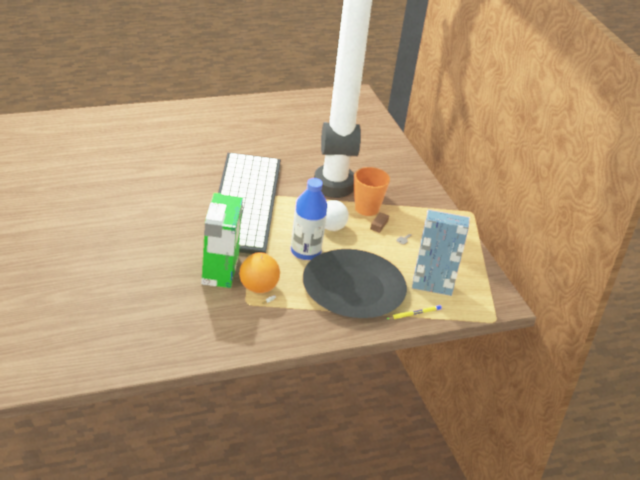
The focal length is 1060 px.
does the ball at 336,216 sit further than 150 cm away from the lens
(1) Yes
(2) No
1

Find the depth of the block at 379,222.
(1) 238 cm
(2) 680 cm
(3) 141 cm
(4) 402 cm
1

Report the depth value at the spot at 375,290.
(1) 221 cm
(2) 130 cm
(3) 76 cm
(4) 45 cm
1

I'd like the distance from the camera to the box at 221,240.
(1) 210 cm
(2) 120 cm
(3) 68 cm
1

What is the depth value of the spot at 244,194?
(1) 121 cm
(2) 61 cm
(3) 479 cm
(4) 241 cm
4

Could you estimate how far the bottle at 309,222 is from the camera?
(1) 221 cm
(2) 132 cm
1

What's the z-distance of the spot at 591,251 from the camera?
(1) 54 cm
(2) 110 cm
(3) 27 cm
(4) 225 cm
4

